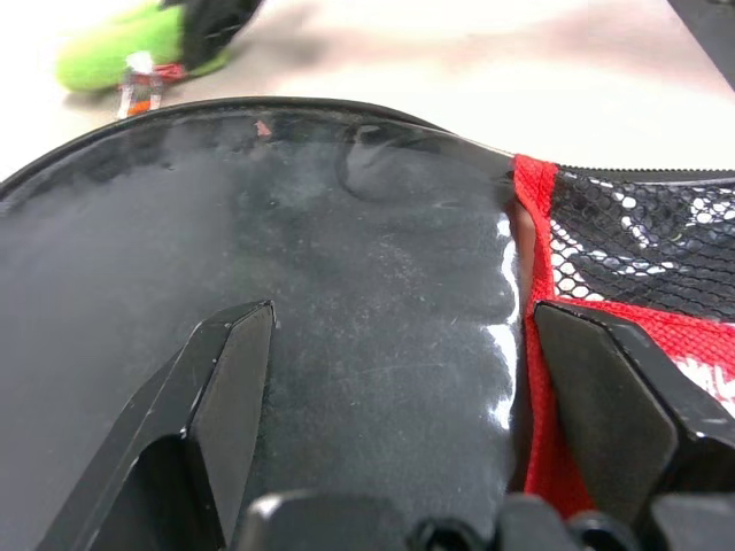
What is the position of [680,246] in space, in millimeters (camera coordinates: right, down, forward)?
(77, -8, 109)

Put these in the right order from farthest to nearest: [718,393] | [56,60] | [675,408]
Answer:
1. [56,60]
2. [718,393]
3. [675,408]

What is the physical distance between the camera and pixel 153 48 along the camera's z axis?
8.14 inches

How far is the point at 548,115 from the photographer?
0.544 ft

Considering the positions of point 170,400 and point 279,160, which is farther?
point 279,160

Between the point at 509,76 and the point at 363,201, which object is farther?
the point at 509,76

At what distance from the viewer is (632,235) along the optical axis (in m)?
0.11

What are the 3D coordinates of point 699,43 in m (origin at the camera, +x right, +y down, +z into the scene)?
(0.136, -0.097, 0.181)

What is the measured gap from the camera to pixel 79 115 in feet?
0.64

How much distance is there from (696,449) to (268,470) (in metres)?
0.08

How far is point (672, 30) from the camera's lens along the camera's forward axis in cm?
18.9

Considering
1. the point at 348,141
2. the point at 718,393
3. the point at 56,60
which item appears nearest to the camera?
the point at 718,393

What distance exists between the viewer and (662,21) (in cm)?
19.3

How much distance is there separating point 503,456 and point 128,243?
0.383ft

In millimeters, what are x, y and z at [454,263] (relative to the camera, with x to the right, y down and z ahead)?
(23, -4, 118)

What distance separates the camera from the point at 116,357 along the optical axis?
11.3 centimetres

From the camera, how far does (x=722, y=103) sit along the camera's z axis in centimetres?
16.1

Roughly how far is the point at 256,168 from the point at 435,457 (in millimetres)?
104

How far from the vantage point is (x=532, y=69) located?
0.18 metres

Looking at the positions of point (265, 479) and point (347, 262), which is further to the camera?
point (347, 262)

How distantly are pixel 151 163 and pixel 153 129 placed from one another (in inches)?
0.54

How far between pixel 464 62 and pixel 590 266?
12.0 centimetres

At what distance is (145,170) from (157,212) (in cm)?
2.1
